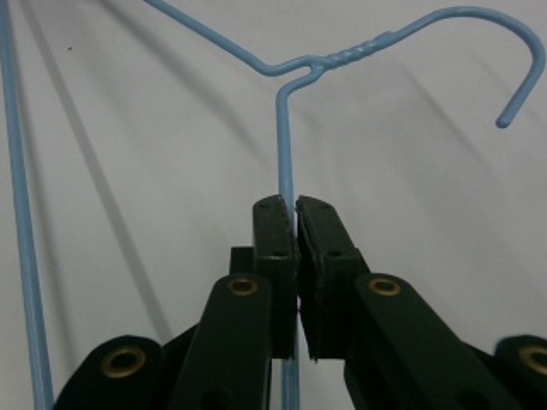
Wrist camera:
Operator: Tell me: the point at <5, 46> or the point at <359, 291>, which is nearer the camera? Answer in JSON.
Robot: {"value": "point at <359, 291>"}
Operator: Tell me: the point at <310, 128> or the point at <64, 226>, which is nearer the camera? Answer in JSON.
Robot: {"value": "point at <64, 226>"}
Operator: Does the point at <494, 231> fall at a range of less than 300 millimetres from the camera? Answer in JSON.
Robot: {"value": true}
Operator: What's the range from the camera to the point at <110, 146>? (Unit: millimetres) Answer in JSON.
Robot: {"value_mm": 166}
